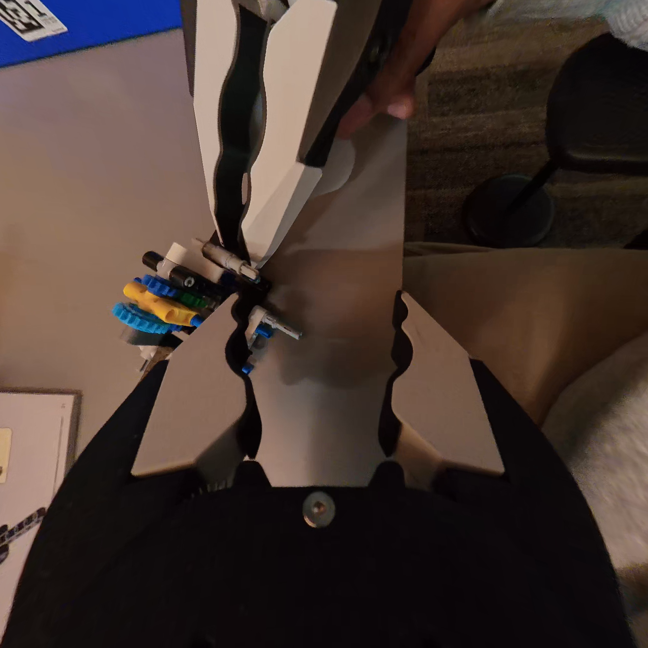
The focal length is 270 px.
Input: Which is further off, pixel (76, 265) or the model near (164, 308)?
Output: pixel (76, 265)
Input: which is nearer, pixel (3, 62) or the blue bin near (87, 21)
Output: the blue bin near (87, 21)
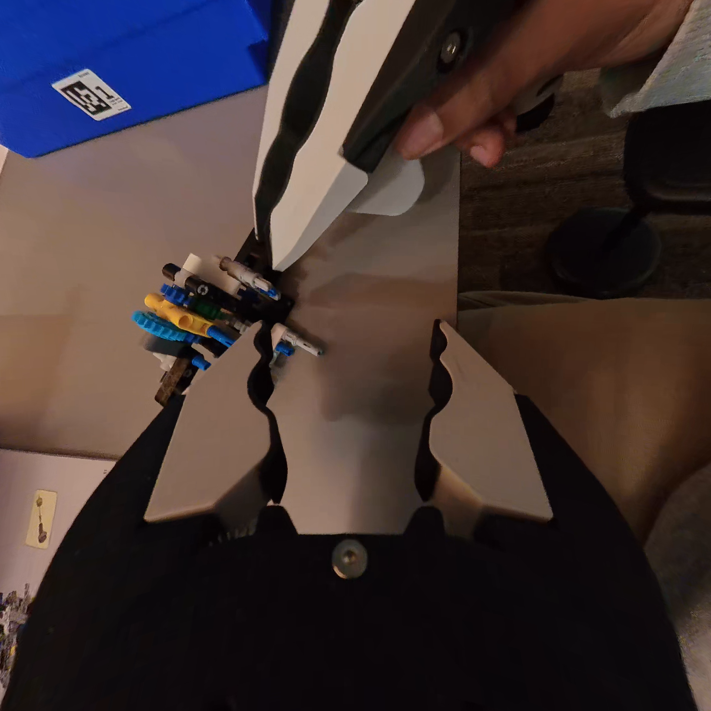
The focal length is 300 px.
Input: Which is further off, pixel (634, 405) or the grey table near (76, 230)?
Output: the grey table near (76, 230)
Input: which is nearer, pixel (427, 115) or pixel (508, 283)
Output: pixel (427, 115)
